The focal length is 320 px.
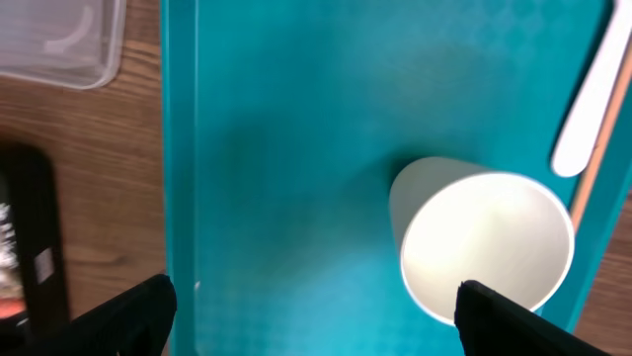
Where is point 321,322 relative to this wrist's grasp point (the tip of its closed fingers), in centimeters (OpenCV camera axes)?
(0.4, 8.2, 16.3)

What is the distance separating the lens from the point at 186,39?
0.652ft

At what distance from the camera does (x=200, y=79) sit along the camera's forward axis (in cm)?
21.0

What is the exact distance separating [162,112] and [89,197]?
0.098m

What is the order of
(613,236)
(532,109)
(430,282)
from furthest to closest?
(613,236) → (532,109) → (430,282)

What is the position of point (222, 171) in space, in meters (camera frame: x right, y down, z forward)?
(-0.067, -0.005, 0.226)

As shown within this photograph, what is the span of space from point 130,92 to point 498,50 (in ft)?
0.787

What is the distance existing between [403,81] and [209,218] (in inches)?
6.51

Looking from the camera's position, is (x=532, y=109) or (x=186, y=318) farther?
(x=186, y=318)

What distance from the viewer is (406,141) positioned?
215 millimetres

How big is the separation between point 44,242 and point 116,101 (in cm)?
11.7

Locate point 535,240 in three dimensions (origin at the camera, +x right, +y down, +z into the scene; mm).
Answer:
(104, 29, 151)

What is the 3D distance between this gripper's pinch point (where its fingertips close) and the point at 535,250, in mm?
119

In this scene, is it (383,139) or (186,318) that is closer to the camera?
(383,139)

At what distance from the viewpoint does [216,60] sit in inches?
8.11

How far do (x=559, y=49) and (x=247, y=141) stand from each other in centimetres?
20.5

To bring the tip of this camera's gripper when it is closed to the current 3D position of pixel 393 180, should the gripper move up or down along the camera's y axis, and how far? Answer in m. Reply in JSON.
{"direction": "up", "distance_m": 0.033}

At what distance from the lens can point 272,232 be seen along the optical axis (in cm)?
23.8

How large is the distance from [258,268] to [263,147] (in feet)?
0.309

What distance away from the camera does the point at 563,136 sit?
20.3 cm

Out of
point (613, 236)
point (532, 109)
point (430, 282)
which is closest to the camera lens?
point (430, 282)

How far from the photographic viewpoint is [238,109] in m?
0.214

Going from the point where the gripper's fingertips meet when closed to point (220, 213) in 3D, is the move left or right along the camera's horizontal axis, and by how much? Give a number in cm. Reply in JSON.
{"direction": "left", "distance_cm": 7.0}

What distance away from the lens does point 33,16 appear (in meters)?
0.201

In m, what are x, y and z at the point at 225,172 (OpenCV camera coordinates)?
(-0.065, -0.005, 0.226)

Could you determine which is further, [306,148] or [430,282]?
[306,148]

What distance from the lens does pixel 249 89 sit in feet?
0.689
